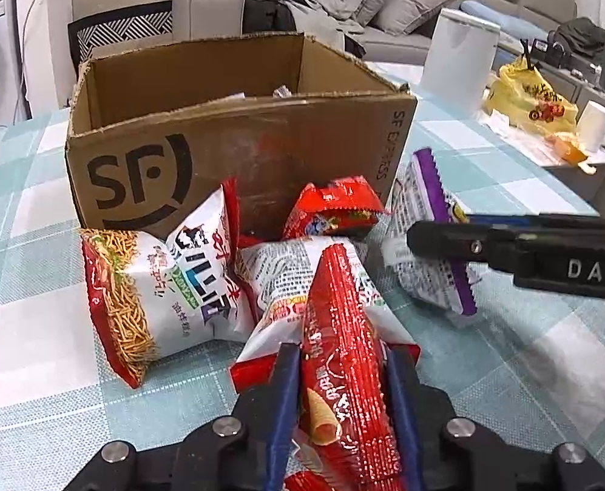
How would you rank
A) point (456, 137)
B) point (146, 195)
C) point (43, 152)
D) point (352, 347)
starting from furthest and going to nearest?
point (456, 137)
point (43, 152)
point (146, 195)
point (352, 347)

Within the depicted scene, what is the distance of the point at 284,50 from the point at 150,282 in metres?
0.251

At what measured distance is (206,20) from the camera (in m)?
1.070

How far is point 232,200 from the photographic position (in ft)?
0.643

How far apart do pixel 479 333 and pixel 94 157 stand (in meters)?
0.238

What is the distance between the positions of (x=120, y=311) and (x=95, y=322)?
0.070 ft

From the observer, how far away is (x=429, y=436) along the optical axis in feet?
0.236

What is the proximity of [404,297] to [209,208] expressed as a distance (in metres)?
0.126

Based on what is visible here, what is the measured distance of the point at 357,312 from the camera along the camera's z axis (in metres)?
0.109

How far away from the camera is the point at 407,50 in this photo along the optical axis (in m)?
1.507

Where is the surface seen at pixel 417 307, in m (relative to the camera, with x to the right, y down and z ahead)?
(0.069, 0.037, 0.217)

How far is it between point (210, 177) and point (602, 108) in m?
1.110

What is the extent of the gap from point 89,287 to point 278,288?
0.105 meters

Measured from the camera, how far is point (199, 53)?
28.1cm

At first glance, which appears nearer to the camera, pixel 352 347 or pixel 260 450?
pixel 260 450

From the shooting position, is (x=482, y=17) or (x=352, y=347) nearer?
(x=352, y=347)

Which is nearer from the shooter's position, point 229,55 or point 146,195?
point 146,195

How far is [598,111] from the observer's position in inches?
29.46

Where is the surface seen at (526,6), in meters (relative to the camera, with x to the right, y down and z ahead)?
(1.847, -2.113, 2.302)

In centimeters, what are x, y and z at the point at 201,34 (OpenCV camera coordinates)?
(-36.5, -72.2, 110.8)

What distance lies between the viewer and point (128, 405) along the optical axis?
0.171m

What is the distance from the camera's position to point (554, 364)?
0.626ft

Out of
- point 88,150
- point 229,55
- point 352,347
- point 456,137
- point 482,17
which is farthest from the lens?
point 482,17
